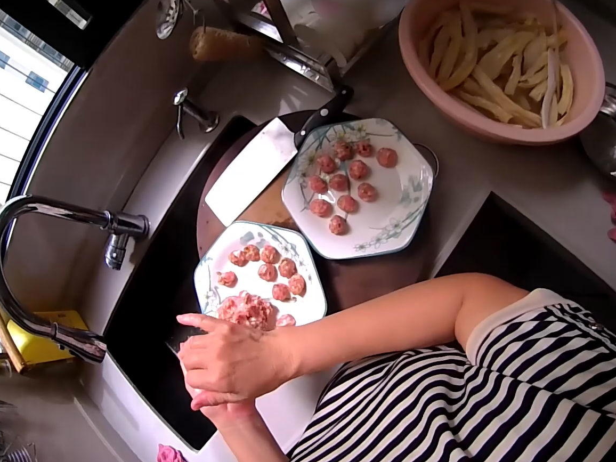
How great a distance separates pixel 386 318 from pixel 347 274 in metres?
0.15

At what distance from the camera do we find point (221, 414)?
0.33m

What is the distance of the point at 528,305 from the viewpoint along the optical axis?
21.2cm

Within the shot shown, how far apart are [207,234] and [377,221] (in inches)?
10.95

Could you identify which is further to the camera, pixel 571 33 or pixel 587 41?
pixel 571 33

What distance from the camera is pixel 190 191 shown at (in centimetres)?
63.5

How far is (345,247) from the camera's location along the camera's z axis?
1.474 feet

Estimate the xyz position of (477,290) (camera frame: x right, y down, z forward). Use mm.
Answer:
(166, 61, 289)

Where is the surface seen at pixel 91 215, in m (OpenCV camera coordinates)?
(-0.454, -0.026, 0.576)

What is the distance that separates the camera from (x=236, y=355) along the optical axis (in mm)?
297

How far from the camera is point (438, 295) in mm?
305

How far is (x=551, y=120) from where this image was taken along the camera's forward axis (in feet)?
1.25

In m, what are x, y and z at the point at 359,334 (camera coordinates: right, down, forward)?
(0.050, 0.104, 0.316)

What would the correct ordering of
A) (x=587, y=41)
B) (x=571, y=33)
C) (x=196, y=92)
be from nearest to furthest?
(x=587, y=41)
(x=571, y=33)
(x=196, y=92)

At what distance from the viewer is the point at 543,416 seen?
0.12 metres

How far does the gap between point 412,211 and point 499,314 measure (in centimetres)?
22.8

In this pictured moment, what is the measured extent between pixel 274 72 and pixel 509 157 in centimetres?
45.6

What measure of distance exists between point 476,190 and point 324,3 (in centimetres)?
41.5

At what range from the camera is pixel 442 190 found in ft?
1.66

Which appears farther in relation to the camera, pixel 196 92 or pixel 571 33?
pixel 196 92

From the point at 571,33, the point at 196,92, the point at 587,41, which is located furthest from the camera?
the point at 196,92

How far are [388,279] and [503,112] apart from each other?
30.4 cm

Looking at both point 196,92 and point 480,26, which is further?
point 196,92
